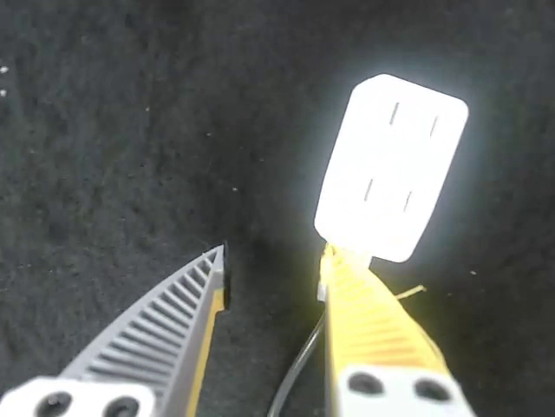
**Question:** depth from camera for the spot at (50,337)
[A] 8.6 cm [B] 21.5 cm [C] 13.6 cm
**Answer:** C

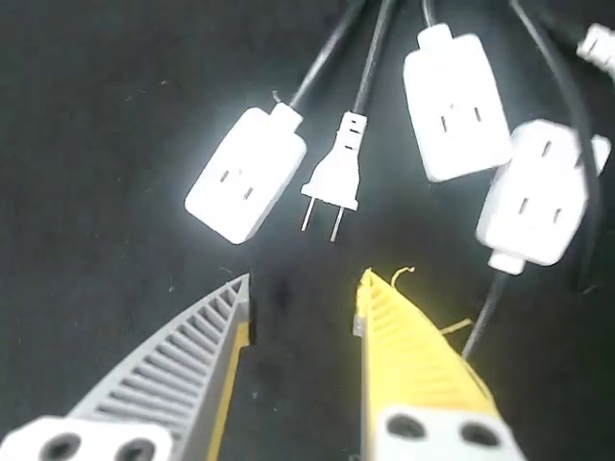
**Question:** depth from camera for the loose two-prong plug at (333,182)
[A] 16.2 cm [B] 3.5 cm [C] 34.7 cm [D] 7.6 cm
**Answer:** A

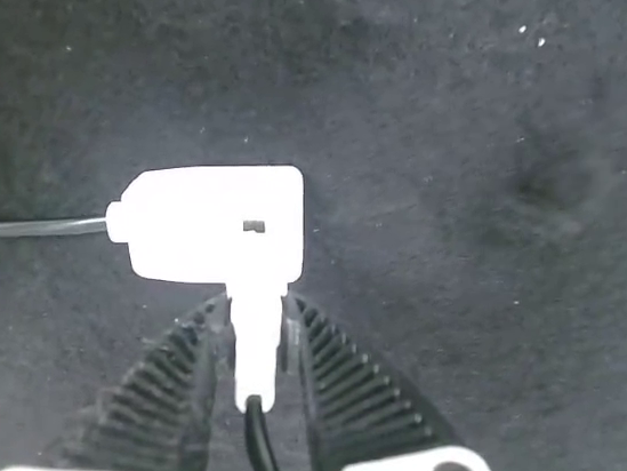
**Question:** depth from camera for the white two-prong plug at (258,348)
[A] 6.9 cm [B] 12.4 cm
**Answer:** B

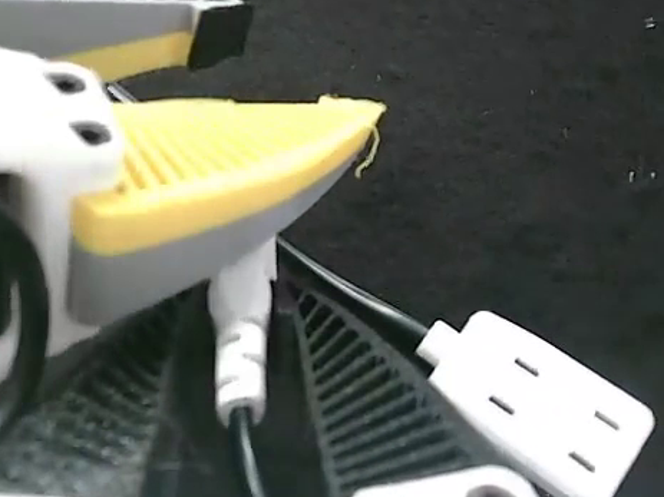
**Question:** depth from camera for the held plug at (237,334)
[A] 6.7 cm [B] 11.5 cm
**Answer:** B

